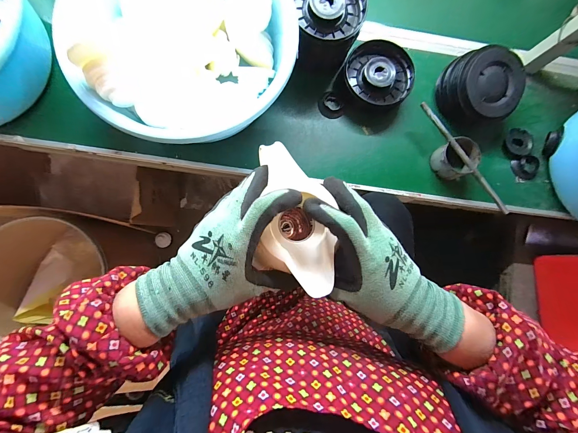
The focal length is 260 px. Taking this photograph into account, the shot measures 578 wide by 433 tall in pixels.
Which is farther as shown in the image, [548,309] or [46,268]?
[46,268]

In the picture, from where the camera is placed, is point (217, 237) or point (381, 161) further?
point (381, 161)

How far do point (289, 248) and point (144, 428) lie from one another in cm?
19.7

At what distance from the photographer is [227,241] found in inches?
9.39

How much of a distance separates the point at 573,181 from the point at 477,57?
0.334m

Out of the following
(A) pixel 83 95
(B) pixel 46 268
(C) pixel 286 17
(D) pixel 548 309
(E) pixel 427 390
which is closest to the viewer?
(E) pixel 427 390

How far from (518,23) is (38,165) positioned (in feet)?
6.158

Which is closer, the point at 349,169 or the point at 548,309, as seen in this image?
the point at 349,169

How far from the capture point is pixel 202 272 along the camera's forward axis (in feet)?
0.784

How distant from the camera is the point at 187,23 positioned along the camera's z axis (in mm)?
476

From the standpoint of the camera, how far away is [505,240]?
2.536ft

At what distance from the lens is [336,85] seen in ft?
1.834

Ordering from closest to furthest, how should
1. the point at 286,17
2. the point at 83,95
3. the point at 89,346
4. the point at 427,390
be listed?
the point at 89,346, the point at 427,390, the point at 83,95, the point at 286,17

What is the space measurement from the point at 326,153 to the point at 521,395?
1.488ft

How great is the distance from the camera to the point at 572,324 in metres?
0.646

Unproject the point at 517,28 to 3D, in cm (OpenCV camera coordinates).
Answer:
(82.6, -67.9, 93.2)

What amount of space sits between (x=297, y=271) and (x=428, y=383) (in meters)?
0.171

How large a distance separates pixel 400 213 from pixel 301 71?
1.184 feet

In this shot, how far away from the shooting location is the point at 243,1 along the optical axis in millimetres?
478

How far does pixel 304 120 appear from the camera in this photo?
0.555 metres

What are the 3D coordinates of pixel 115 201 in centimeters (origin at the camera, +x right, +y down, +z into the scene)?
(-70.1, -6.2, 104.6)

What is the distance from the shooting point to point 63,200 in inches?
41.74

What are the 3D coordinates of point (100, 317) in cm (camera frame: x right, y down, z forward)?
(-15.9, 8.5, 21.8)
